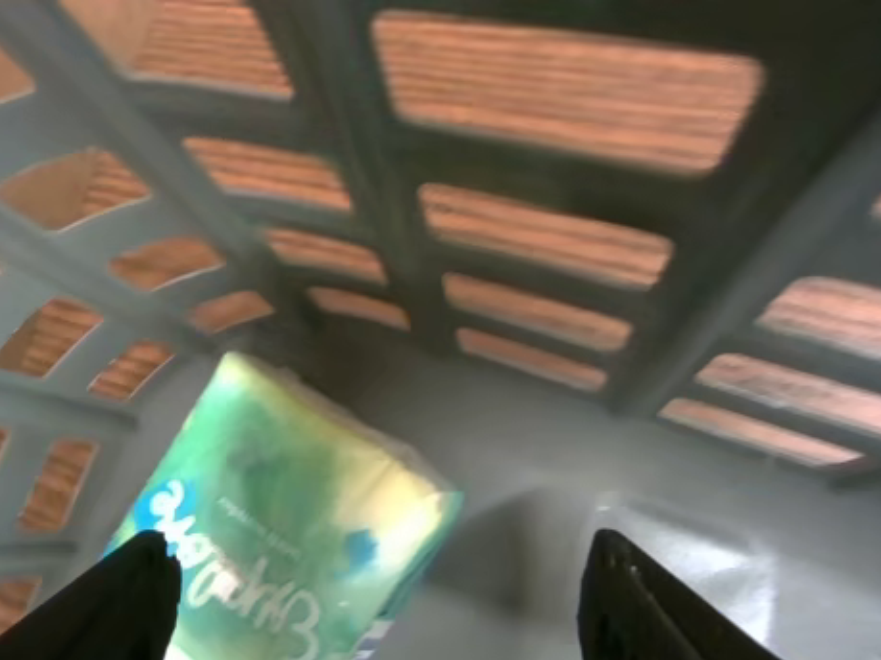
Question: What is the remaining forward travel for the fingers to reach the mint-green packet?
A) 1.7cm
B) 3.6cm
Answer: A) 1.7cm

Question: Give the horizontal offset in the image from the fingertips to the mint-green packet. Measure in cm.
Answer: 0.8cm to the left

